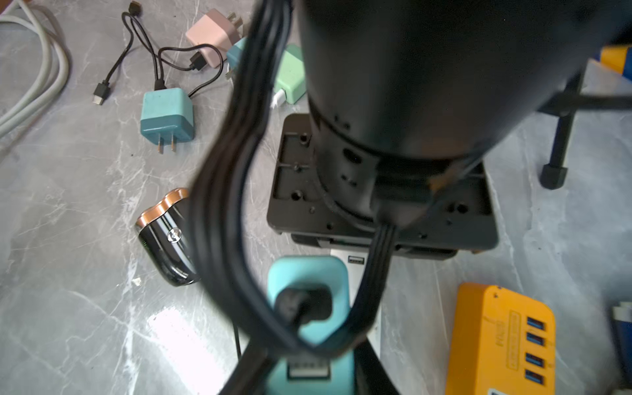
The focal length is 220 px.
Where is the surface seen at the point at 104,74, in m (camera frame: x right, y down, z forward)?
(-0.243, -0.132, 0.263)

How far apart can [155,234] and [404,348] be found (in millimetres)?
215

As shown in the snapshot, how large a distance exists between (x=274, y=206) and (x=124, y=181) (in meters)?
0.204

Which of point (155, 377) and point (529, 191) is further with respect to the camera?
point (529, 191)

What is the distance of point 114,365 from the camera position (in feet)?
0.578

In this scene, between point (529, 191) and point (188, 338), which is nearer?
point (188, 338)

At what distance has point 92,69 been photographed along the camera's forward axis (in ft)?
0.870

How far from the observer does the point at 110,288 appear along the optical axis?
0.633 feet

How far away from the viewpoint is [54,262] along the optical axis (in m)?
0.200

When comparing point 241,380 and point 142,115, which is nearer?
point 241,380

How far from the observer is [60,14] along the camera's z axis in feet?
0.962

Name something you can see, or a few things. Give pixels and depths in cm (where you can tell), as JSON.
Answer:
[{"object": "teal adapter", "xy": [307, 277]}, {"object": "orange USB hub", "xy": [502, 339], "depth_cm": 15.3}, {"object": "electric shaver", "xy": [164, 235], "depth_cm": 17.3}]

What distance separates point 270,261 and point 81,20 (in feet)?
1.269

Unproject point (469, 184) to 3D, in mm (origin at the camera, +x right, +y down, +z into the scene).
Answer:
(76, -4, 104)

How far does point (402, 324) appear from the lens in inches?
7.21

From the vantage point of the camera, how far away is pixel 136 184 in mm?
221

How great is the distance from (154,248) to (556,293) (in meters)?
0.334

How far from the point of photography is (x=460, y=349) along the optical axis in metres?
0.167
